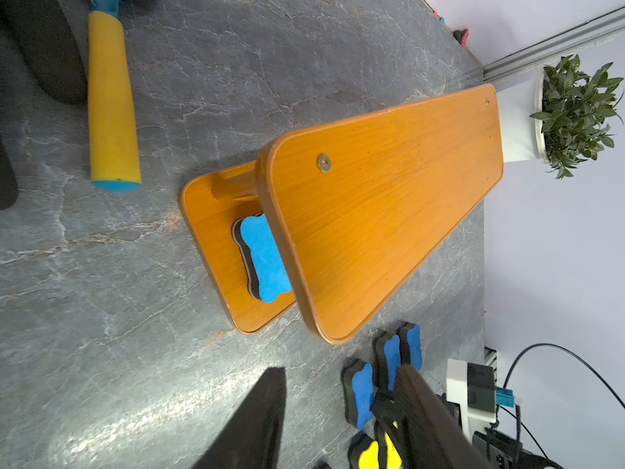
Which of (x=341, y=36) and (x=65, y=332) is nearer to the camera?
(x=65, y=332)

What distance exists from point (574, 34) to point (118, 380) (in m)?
0.931

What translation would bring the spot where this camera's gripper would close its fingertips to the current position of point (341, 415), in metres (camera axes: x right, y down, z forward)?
(0.028, 0.159, 0.229)

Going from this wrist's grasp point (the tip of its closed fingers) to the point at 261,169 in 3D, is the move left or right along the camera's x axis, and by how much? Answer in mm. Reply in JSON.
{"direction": "left", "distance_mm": 28}

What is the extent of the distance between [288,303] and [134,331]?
0.122 m

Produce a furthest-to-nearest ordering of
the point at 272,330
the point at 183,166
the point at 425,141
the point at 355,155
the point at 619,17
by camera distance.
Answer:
1. the point at 619,17
2. the point at 272,330
3. the point at 183,166
4. the point at 425,141
5. the point at 355,155

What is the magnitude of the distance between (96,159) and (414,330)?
1.294 ft

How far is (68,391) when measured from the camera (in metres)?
0.180

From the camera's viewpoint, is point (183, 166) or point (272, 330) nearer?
point (183, 166)

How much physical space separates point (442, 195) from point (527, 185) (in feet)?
2.002

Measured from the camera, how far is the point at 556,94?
0.395 meters

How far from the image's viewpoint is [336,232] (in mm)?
124

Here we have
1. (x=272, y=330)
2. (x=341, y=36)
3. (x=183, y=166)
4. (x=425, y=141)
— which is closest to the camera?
(x=425, y=141)

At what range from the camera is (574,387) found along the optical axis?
571 millimetres

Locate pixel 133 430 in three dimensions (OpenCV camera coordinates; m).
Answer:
(-0.126, 0.130, 0.200)

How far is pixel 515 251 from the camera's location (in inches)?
25.08

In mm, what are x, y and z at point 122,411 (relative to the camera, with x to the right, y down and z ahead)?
(-131, 115, 196)

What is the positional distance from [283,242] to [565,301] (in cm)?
77.6

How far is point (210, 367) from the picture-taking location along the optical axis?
0.231 metres

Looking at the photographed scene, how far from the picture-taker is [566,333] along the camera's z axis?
0.574 meters

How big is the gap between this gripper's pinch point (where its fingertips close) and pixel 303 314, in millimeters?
32

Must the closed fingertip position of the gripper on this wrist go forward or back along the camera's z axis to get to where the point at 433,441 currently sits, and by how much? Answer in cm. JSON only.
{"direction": "back", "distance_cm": 3.6}

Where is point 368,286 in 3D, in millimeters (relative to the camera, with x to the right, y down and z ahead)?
(30, 26, 138)

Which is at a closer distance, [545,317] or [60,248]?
[60,248]

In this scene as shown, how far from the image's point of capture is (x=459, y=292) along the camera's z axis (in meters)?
0.538

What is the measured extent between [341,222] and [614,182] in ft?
2.392

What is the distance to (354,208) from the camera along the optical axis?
131 millimetres
